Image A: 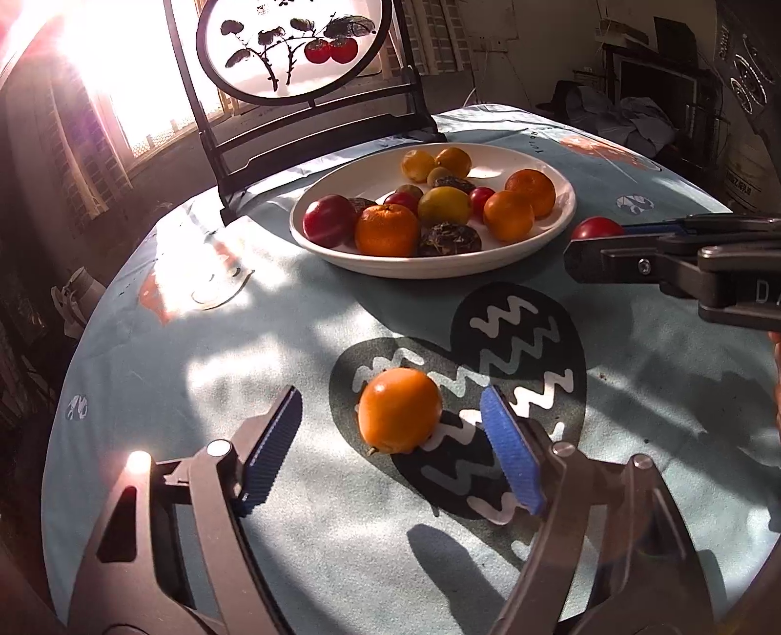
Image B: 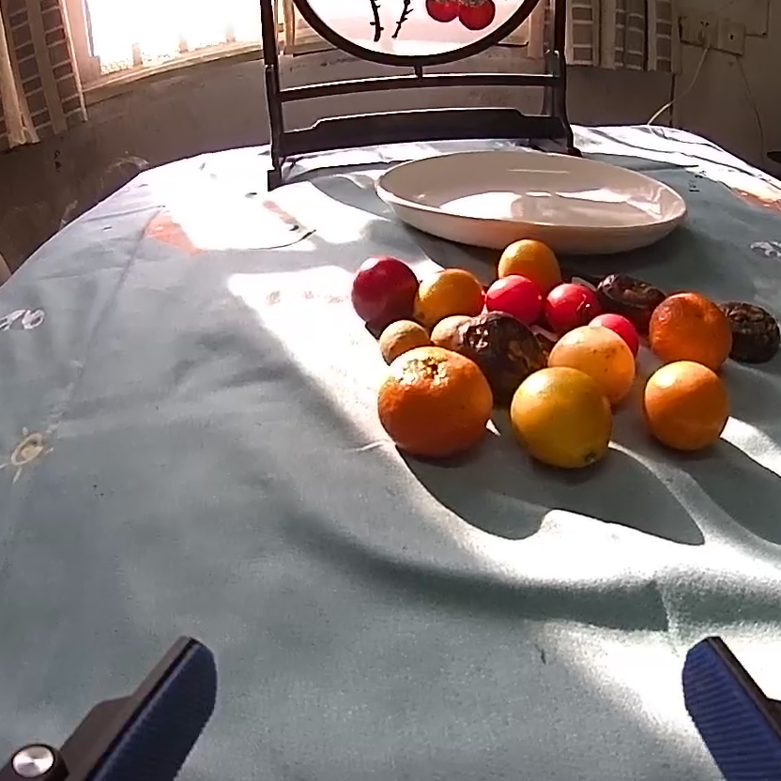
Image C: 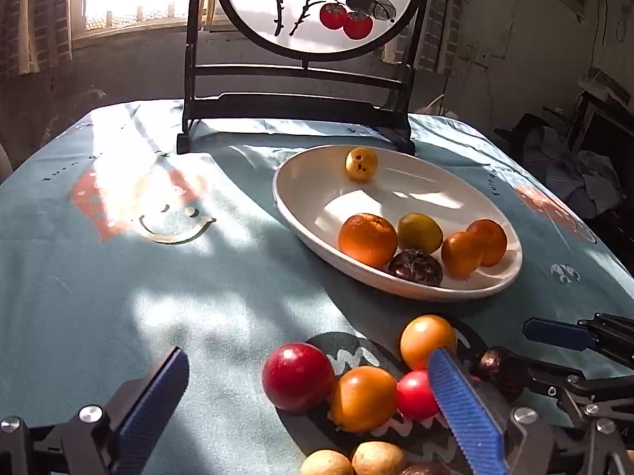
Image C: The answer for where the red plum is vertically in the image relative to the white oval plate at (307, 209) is down.
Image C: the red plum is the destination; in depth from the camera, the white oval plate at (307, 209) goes closer
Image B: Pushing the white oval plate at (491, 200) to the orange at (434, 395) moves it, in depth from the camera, closer
